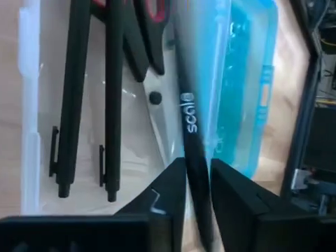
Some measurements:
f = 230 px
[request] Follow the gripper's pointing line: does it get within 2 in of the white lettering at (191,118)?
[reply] yes
